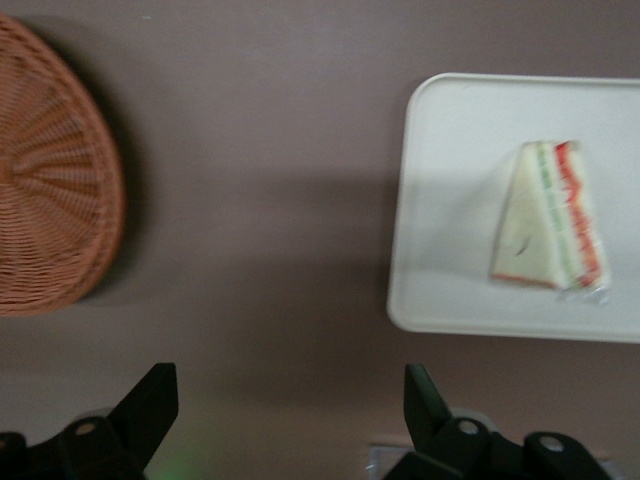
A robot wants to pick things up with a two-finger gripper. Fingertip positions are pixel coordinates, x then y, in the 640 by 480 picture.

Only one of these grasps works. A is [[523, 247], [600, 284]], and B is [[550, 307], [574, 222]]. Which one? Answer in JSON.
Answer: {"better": "A", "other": "slips"}

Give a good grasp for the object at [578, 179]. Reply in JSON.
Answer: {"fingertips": [[523, 282], [609, 247]]}

